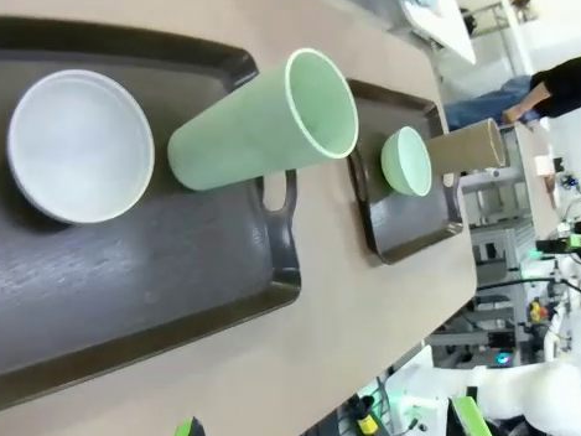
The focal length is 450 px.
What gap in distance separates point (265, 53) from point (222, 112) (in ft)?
1.003

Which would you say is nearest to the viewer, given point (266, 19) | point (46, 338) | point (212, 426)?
point (46, 338)

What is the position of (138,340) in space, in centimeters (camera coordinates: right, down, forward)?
(-13.4, 10.5, 36.9)

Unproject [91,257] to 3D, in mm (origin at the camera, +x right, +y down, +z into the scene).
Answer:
(-168, 30, 352)

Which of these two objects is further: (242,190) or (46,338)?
(242,190)

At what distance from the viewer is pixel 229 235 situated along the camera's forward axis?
507 mm

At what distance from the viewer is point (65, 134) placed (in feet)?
1.073

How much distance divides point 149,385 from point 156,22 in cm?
38.5

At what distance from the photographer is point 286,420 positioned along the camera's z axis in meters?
0.538

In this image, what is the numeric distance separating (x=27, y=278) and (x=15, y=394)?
0.088 metres

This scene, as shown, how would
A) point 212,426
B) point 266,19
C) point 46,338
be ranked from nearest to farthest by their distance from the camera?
1. point 46,338
2. point 212,426
3. point 266,19

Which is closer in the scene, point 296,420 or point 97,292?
point 97,292

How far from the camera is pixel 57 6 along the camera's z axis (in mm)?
353

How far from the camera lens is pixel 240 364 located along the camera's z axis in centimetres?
49.3

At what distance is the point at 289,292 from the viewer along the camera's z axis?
0.527 metres

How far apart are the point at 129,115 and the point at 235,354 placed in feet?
0.927

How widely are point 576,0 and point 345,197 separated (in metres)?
5.232

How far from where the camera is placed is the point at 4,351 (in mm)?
270

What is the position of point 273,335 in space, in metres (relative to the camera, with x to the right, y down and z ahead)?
(-0.022, 0.146, 0.550)

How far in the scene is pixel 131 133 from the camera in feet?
1.207

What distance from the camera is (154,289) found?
1.323ft

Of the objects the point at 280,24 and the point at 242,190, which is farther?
the point at 280,24

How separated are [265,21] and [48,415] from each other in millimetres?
610
